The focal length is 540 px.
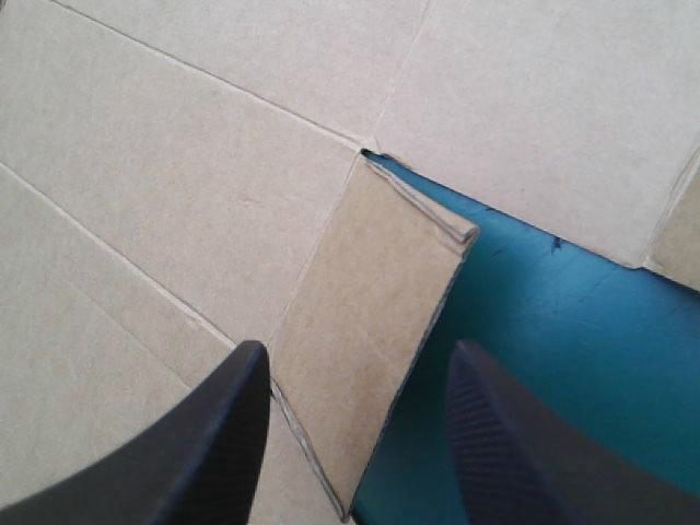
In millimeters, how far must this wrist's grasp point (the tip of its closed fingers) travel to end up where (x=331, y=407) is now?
55

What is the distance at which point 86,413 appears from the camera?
0.878ft

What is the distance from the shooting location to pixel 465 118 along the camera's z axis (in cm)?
19.2

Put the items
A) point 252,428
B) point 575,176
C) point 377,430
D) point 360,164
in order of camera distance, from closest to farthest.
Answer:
point 252,428
point 377,430
point 575,176
point 360,164

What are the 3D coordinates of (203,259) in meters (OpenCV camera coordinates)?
(-0.065, 0.010, 0.243)

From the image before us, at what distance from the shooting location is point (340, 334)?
18.1 cm

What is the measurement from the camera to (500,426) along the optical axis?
3.33 inches

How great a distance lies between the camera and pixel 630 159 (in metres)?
0.165

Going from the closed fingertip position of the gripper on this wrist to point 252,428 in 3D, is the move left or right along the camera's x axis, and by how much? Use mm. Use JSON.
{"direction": "left", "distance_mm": 20}

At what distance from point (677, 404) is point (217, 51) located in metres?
0.226

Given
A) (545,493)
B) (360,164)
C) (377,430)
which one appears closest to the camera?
(545,493)

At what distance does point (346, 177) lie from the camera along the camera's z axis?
21.2 centimetres

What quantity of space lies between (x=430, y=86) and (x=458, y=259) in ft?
0.286

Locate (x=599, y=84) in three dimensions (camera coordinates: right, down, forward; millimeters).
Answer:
(79, -48, 172)

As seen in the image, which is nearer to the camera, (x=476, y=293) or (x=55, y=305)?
(x=476, y=293)

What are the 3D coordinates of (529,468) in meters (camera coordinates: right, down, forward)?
(0.024, 0.031, 0.072)

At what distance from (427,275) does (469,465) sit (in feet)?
0.182

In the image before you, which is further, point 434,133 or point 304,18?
point 304,18

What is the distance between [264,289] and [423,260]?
3.74 inches

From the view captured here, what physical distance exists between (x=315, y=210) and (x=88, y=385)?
0.152 m

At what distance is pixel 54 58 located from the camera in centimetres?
31.1

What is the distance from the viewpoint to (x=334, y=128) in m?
0.218

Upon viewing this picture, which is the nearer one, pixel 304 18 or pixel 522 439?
pixel 522 439

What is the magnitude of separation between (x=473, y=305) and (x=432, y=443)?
0.049m

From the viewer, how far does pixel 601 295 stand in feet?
0.543

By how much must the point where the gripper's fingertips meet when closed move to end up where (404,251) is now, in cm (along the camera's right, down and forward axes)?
(1.5, -2.8, 3.9)

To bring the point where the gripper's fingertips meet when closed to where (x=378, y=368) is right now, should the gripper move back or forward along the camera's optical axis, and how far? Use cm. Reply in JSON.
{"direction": "forward", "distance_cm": 3.2}
